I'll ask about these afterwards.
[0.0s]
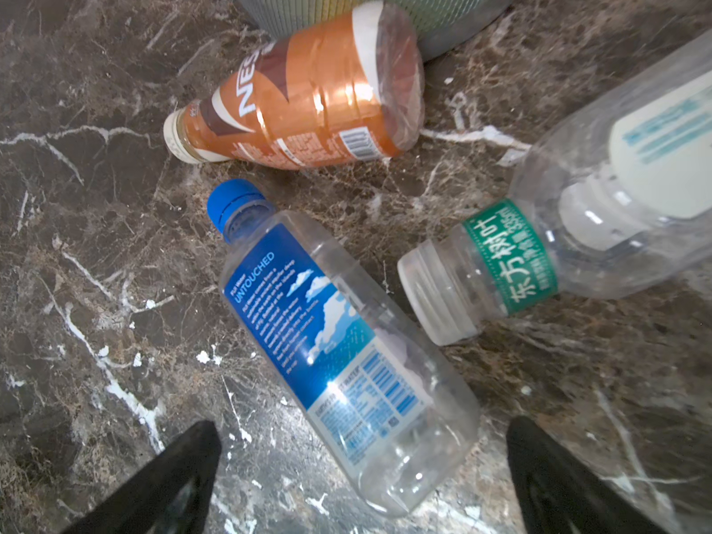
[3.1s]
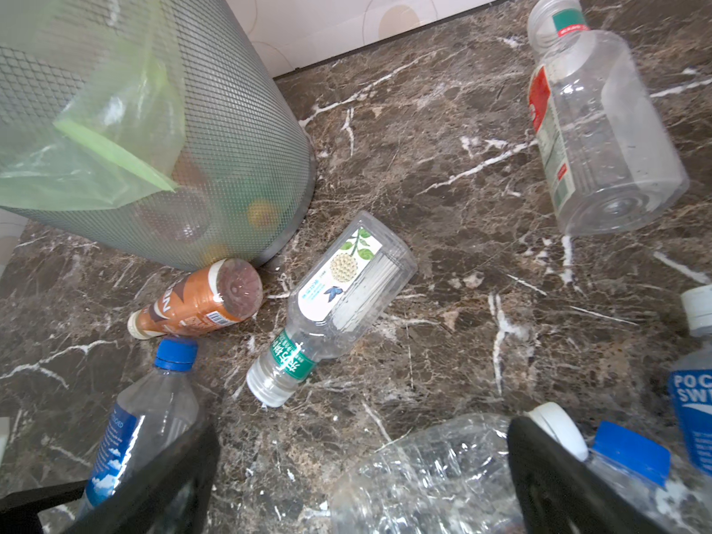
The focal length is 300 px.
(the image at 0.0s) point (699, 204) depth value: 77 millimeters
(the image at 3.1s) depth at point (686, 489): 167 millimeters
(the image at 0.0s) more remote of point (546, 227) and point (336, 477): Point (336, 477)
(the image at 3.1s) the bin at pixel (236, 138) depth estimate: 237 millimeters
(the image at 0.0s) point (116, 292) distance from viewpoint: 242 millimeters
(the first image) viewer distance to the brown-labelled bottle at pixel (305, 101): 125 millimeters
